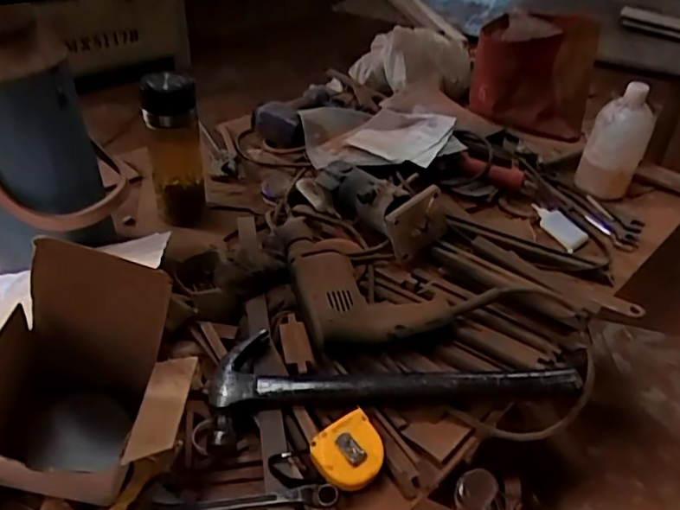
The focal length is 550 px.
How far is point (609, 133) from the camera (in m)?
0.957
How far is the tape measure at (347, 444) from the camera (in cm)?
55.8
